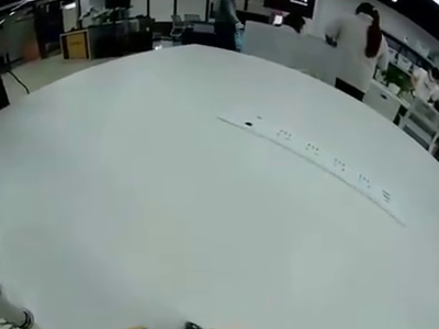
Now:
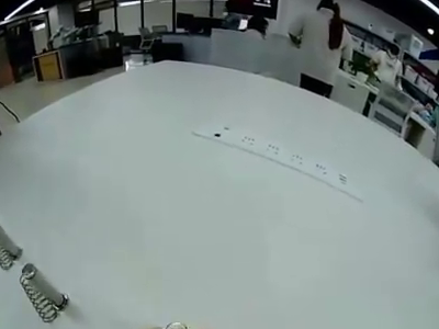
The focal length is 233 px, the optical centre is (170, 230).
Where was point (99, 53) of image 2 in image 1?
[128, 36]
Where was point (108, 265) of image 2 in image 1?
[86, 279]
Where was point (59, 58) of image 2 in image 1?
[87, 38]
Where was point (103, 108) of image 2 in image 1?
[119, 83]
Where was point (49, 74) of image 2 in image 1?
[76, 52]
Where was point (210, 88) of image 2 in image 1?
[240, 74]
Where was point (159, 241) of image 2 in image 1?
[157, 254]
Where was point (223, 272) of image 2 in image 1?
[237, 308]
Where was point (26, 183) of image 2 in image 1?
[16, 161]
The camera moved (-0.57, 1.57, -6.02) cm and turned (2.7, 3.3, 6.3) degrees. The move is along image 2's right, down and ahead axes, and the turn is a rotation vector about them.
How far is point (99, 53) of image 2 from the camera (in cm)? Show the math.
Match in image 1: (128, 36)
Lens distortion: too large to triangulate
Estimated depth ≈ 369.0 cm
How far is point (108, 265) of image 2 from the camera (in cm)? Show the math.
Match in image 1: (86, 279)
Lens distortion: too large to triangulate
Estimated depth ≈ 20.8 cm
